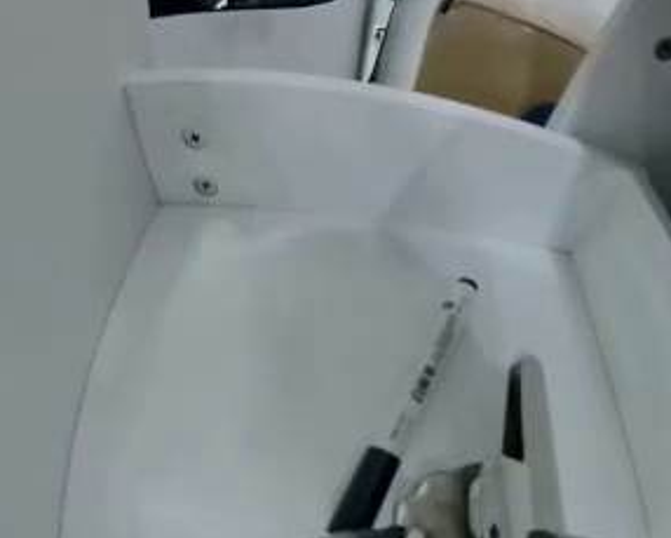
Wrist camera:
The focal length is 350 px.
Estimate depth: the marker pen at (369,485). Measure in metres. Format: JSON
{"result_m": 0.126}
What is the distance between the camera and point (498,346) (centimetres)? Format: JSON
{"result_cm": 16.6}
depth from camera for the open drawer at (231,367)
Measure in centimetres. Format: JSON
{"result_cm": 16.9}
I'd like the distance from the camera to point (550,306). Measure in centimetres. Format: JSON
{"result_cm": 18.2}
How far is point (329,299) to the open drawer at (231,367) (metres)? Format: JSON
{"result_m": 0.058}
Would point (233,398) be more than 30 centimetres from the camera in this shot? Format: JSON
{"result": false}
